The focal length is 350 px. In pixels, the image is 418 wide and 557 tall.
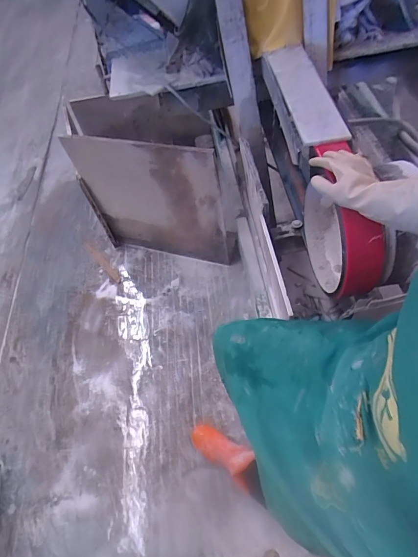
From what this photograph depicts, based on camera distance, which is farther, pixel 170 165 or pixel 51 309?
pixel 51 309

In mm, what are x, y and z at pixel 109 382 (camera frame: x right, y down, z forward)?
(-360, 378, 1284)

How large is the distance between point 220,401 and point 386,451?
3.067 ft

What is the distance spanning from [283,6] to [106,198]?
808 mm

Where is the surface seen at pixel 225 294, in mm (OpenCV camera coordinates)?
(69, 67, 1445)

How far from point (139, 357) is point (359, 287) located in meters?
0.87

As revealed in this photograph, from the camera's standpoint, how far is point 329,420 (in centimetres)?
47.1

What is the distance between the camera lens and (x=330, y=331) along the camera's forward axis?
23.60 inches

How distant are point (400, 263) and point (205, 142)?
1.44 metres

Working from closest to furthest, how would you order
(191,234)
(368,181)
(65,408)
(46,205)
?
1. (368,181)
2. (65,408)
3. (191,234)
4. (46,205)

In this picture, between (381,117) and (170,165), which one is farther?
(381,117)

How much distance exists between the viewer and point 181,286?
1.47m

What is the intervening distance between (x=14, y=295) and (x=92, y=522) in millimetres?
935

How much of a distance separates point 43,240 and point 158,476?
1184mm

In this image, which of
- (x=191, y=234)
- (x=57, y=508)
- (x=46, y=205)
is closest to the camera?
(x=57, y=508)

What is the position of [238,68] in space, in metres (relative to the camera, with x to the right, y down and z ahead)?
(0.082, -0.582, 0.979)

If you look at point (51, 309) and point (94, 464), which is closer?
point (94, 464)

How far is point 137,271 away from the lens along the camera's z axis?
60.90 inches

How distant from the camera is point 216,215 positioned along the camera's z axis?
125.1 centimetres

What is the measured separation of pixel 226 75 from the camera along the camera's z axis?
3.396 ft

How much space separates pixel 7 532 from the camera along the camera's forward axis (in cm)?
105.0

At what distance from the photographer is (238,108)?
1016 mm

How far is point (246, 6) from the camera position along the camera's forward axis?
88.8cm
